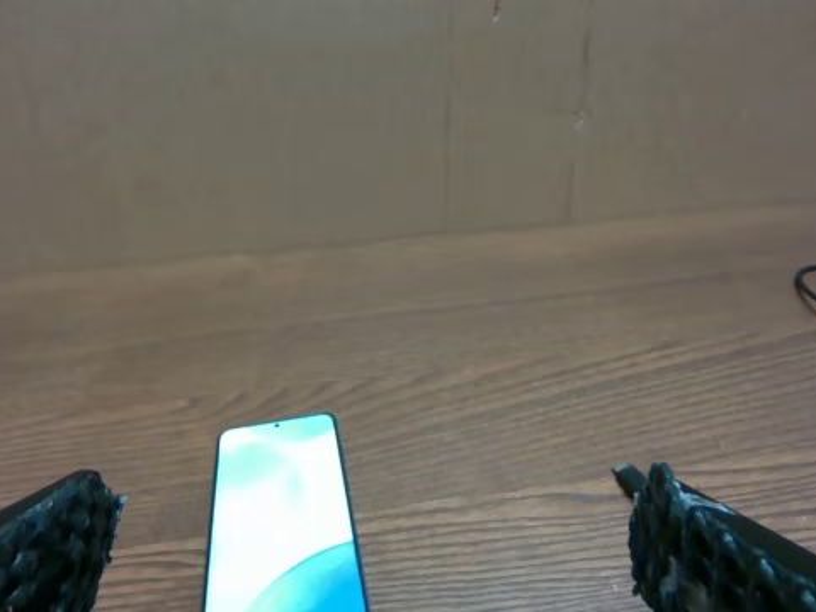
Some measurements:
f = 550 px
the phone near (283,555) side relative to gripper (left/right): left
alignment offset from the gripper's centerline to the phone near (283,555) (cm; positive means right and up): (-4.7, -15.7)
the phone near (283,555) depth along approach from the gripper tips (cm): 11.9
